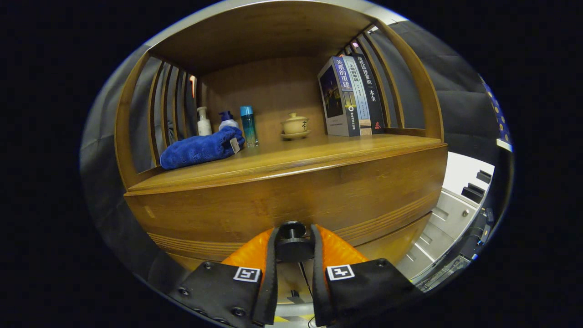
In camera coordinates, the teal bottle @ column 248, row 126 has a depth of 44.6 centimetres.
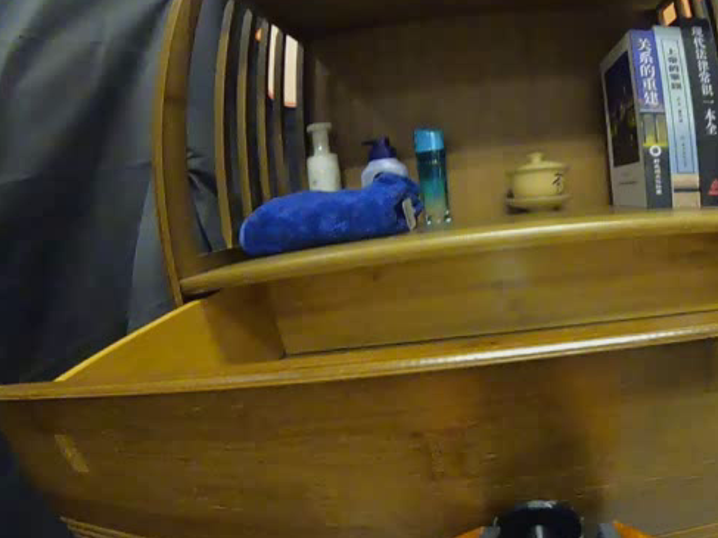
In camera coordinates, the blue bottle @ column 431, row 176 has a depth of 68.0 centimetres.
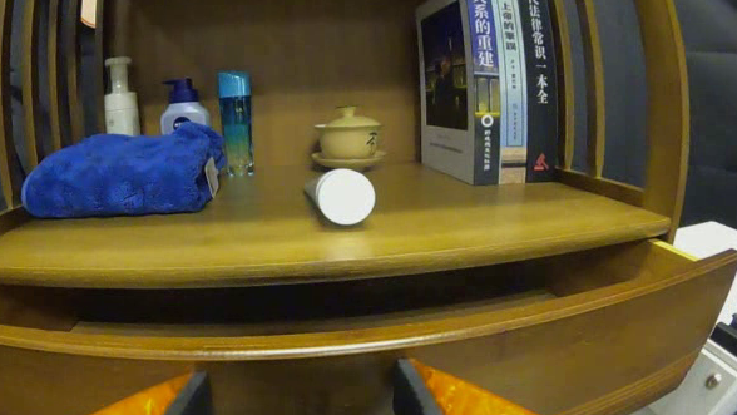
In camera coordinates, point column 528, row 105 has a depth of 41.4 centimetres.
